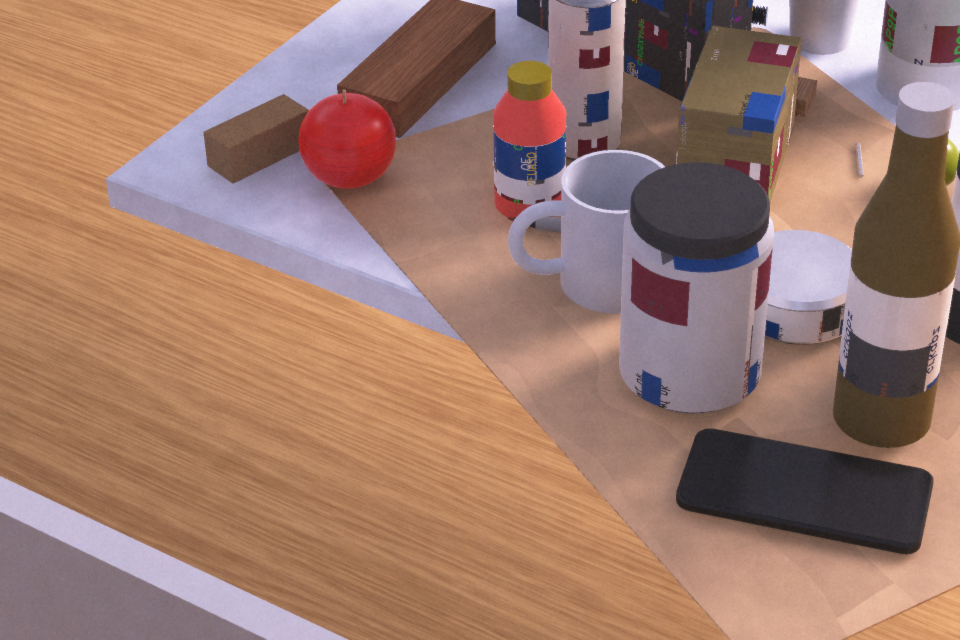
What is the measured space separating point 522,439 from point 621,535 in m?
0.174

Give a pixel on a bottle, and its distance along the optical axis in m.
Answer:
(528,140), 1.386 m

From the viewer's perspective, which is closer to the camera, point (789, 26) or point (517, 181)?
point (517, 181)

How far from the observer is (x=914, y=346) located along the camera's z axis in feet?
3.913

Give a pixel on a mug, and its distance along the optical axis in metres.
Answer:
(588,226), 1.310 metres

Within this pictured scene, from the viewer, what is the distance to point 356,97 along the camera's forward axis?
144.2 centimetres

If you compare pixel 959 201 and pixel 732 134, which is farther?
pixel 732 134

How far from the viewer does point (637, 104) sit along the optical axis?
1.543 metres

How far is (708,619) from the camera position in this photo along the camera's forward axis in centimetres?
196.0

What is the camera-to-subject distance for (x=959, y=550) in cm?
117.3

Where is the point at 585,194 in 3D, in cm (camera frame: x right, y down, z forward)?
(7.0, -8.3, 136.4)

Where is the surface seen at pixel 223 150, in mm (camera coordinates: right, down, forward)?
(-182, -120, 1461)

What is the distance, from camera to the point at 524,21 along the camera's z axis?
164.4cm

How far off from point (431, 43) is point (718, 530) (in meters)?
0.527

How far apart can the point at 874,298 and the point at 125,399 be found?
121.5cm

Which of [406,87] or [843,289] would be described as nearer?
[843,289]

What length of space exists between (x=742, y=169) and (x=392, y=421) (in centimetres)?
85.1

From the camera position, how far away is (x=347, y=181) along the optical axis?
1.437 metres

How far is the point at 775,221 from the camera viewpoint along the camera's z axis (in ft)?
4.672
